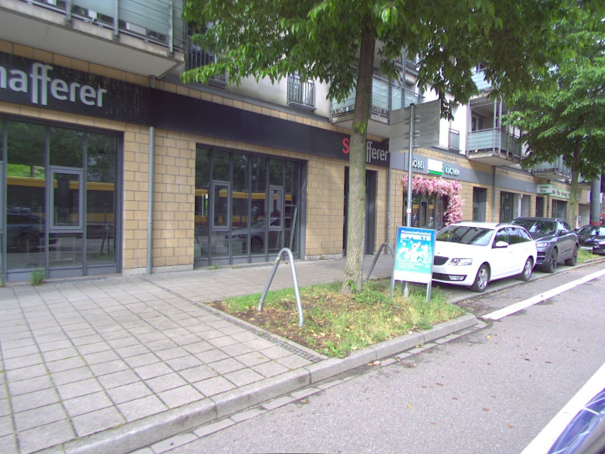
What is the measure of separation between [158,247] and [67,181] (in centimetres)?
911

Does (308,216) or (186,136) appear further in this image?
(308,216)

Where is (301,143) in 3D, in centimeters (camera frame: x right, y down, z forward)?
(-3, -234, 1085)

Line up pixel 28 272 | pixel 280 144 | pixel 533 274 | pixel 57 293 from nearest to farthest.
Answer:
pixel 57 293, pixel 28 272, pixel 280 144, pixel 533 274

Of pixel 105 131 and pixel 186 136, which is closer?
pixel 105 131

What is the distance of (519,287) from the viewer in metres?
9.08

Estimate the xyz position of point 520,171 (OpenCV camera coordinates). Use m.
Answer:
(12.91, -3.20, 22.63)

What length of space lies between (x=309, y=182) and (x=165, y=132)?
4.51m

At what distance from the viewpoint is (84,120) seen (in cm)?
727

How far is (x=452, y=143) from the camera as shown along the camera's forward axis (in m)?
17.4

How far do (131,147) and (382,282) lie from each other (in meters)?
6.02

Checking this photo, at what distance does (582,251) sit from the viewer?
16.5 metres

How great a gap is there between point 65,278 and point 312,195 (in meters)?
6.78

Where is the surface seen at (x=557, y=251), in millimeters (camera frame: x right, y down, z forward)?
(7861, 711, 11798)

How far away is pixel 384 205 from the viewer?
13905mm

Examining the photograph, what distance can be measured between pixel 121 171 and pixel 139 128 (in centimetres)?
99

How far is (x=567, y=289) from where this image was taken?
29.0 ft

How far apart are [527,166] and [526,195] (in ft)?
6.14

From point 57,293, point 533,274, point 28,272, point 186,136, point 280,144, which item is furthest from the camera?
point 533,274

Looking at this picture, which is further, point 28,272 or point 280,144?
point 280,144

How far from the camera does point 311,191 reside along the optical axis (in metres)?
11.4

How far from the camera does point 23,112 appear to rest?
6614mm

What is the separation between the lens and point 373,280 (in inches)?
347
